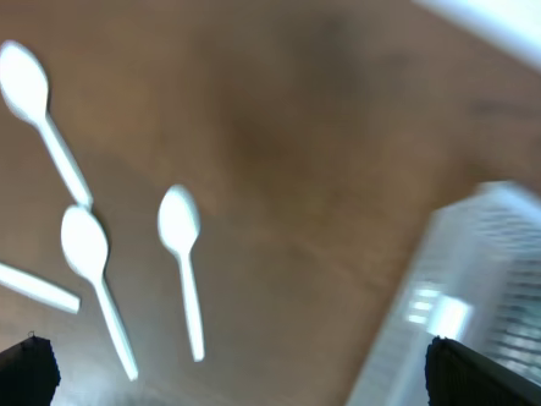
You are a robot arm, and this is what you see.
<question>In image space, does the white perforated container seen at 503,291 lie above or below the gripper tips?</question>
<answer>Above</answer>
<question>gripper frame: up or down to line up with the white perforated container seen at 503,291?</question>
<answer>Down</answer>
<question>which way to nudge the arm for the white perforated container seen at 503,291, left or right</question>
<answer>Right</answer>
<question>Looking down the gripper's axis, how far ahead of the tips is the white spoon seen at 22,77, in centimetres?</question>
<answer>About 34.2 centimetres</answer>
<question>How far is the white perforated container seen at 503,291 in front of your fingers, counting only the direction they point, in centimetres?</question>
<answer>About 28.2 centimetres</answer>
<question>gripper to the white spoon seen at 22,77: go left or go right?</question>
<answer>Left</answer>
